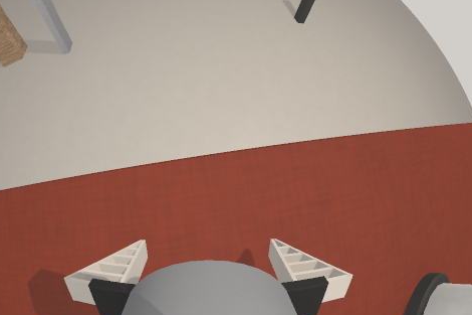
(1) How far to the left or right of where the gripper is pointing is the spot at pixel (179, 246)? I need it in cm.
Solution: Left: 1.9 centimetres.
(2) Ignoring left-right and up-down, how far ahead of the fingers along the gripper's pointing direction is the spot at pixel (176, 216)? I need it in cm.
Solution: 2.3 centimetres.
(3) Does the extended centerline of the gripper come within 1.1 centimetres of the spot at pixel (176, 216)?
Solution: Nope.
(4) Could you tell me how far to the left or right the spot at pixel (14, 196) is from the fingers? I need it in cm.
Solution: Left: 16.9 centimetres.
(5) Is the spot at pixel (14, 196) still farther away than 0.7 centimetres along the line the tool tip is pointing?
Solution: Yep.
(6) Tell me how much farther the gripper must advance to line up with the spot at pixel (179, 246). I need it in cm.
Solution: 1.4 centimetres.
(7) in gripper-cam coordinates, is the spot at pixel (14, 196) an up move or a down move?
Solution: Up.
